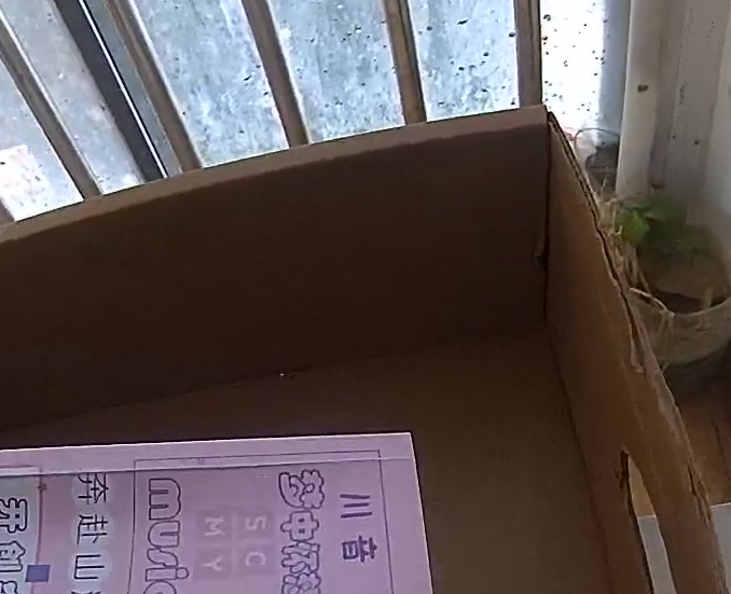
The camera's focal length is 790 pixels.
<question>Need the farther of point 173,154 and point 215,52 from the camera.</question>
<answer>Point 173,154.</answer>
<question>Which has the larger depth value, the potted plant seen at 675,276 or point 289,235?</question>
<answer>The potted plant seen at 675,276.</answer>
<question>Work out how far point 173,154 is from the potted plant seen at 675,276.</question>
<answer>Approximately 56.0 cm.</answer>
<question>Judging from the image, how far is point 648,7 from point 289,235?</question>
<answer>Approximately 56.2 cm.</answer>
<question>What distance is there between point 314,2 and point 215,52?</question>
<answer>Approximately 10.9 cm.</answer>
